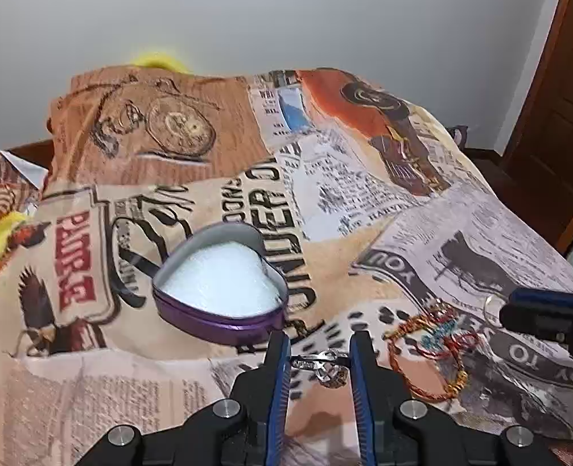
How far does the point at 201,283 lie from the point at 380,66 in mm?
1568

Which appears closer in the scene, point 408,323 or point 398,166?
point 408,323

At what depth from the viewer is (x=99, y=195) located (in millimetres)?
454

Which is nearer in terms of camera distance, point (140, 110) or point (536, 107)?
point (140, 110)

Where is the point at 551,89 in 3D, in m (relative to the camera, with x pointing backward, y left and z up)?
(-1.500, -1.525, 0.891)

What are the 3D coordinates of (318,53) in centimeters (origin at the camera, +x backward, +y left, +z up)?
(-138.2, -12.4, 78.7)

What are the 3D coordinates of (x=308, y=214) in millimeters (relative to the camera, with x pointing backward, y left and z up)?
(-362, -23, 20)

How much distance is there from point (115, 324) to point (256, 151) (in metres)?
0.424

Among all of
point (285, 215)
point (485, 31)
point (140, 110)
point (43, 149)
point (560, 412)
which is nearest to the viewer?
point (560, 412)

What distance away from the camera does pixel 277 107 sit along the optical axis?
0.734 m

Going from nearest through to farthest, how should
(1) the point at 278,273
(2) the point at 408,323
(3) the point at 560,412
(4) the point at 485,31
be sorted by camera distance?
1. (3) the point at 560,412
2. (2) the point at 408,323
3. (1) the point at 278,273
4. (4) the point at 485,31

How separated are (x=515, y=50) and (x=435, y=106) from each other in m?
0.687

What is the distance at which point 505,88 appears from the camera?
173.3 centimetres

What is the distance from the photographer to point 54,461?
14.7 cm

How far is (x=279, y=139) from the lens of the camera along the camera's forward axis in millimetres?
630

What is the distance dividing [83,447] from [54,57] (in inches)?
56.81

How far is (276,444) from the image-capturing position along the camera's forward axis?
0.236 feet

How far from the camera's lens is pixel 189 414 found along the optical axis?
0.192 m

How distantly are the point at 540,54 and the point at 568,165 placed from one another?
721mm

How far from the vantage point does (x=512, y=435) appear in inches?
2.26

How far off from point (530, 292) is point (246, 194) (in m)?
0.290

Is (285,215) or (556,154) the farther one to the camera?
(556,154)

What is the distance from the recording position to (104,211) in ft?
1.052
